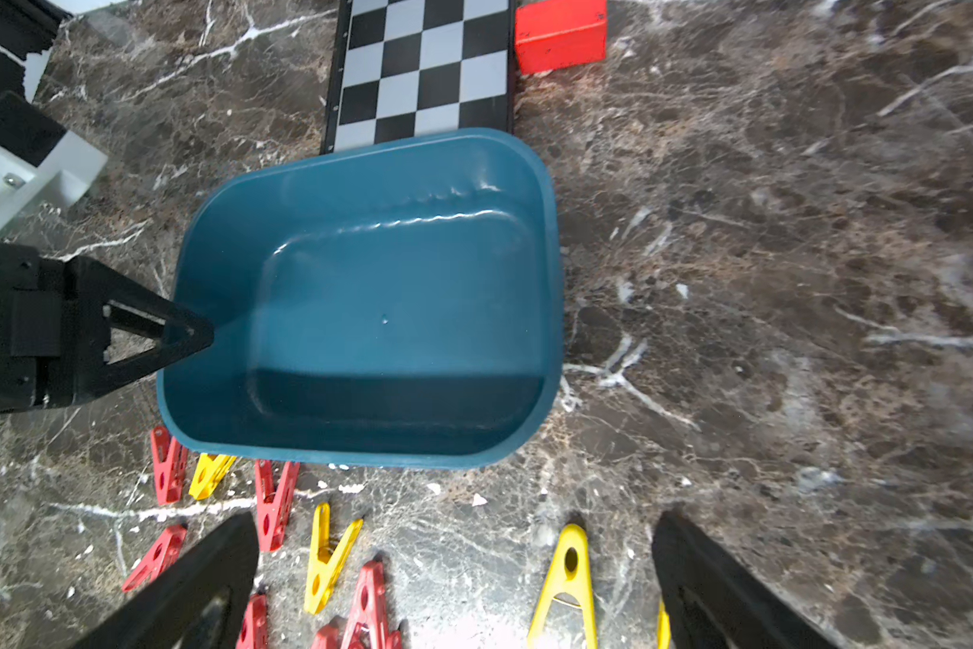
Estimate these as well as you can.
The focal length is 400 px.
1. How far sideways must you move the gripper to be aligned with the box at pixel 382,307? Report lengths in cm.
5.1 centimetres to the left.
2. find the forward offset of the box at pixel 382,307 from the fingertips along the tool axis
Report lengths in cm.
18.8 centimetres.
